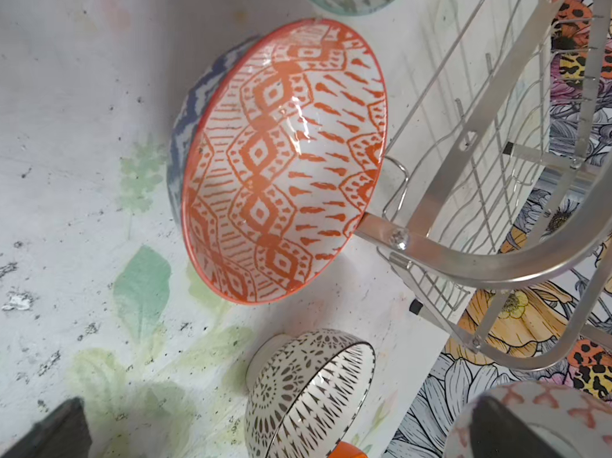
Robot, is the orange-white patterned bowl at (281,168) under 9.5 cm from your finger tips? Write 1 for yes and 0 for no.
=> 0
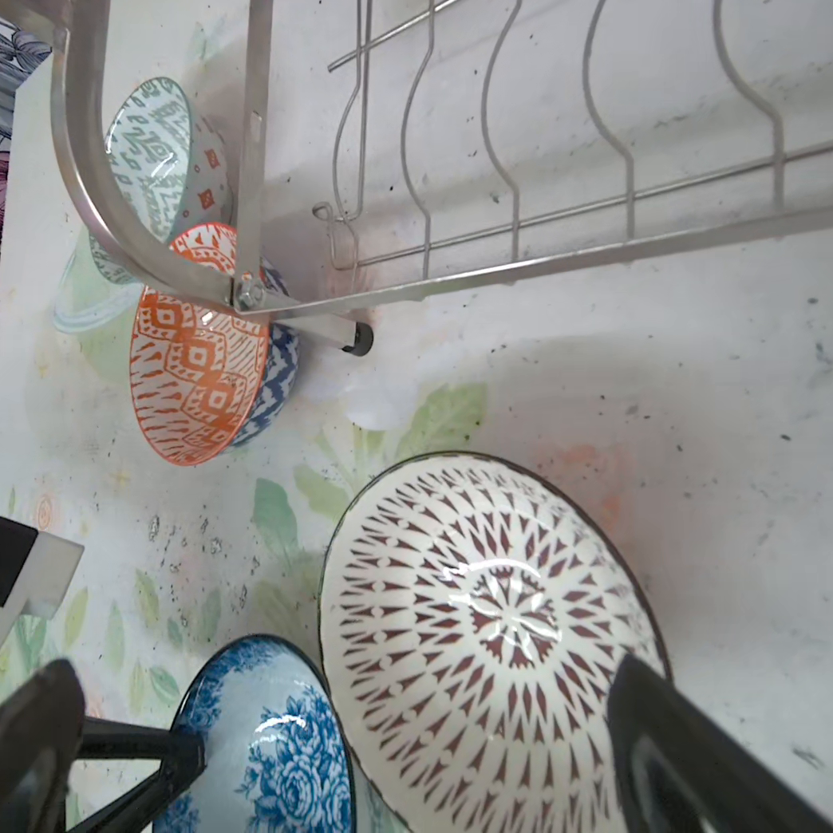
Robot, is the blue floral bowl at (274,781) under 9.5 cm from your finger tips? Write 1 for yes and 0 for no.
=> 0
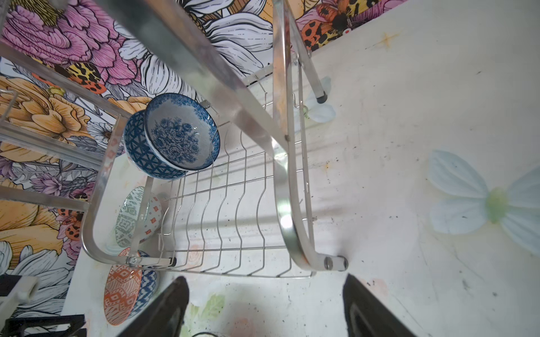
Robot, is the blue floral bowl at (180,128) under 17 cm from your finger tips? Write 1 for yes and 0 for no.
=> 0
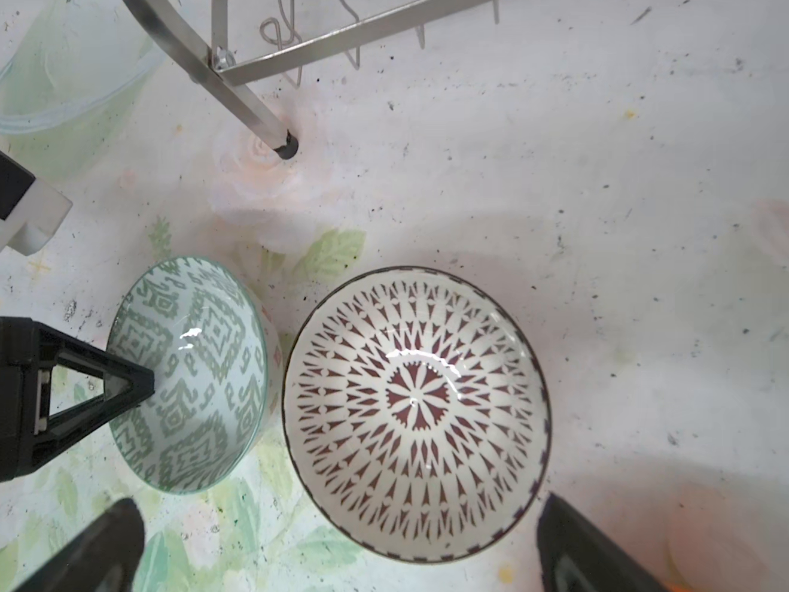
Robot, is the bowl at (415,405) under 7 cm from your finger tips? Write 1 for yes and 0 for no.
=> 0
